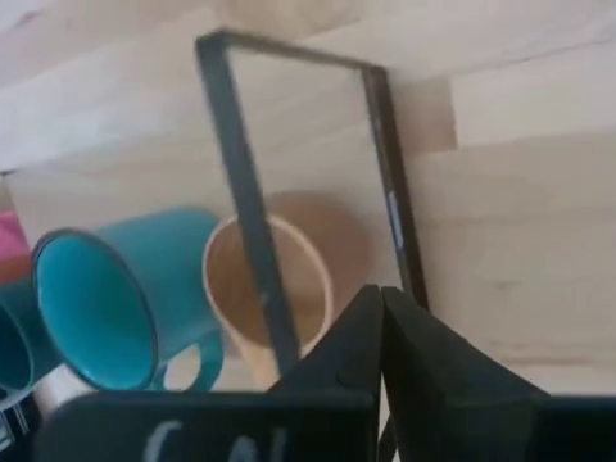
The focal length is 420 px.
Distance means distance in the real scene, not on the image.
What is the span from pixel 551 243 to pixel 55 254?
314 mm

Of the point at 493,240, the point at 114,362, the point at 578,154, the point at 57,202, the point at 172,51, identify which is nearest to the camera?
the point at 578,154

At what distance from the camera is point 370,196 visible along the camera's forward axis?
10.17 inches

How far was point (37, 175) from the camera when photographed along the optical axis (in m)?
0.405

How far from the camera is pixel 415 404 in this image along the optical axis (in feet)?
0.231

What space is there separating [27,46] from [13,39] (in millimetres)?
20

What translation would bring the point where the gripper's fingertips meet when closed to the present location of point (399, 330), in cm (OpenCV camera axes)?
(-0.2, 0.1, -3.0)

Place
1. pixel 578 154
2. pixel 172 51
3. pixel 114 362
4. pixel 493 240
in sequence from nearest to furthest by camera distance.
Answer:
pixel 578 154 < pixel 493 240 < pixel 114 362 < pixel 172 51

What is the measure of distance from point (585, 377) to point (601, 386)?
0.035 ft

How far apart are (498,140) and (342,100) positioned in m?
0.101

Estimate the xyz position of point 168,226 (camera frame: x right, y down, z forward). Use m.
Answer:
(-0.094, -0.003, 0.294)

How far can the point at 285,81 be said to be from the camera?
1.012 ft

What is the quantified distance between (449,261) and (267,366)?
142mm

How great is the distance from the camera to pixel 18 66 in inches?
17.44

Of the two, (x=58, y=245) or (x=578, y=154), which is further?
(x=58, y=245)

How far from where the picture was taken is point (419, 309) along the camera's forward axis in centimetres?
8.2

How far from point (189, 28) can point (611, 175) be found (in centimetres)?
31.7

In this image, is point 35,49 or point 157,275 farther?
point 35,49

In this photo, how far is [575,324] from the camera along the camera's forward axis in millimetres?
259

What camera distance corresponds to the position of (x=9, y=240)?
1.659ft

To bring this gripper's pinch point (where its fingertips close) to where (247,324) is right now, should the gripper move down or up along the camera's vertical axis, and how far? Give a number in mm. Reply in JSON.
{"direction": "down", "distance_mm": 39}

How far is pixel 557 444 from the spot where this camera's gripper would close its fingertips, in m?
0.074

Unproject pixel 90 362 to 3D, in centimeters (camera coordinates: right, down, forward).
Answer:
(-15.1, 9.2, 30.3)

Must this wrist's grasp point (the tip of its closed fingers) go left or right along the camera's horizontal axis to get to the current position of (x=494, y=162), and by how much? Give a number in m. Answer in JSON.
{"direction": "right", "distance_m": 0.099}

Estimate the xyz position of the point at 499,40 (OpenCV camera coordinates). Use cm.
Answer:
(11.3, -11.3, 23.6)

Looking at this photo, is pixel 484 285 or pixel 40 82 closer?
pixel 484 285

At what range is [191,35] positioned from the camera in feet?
1.101
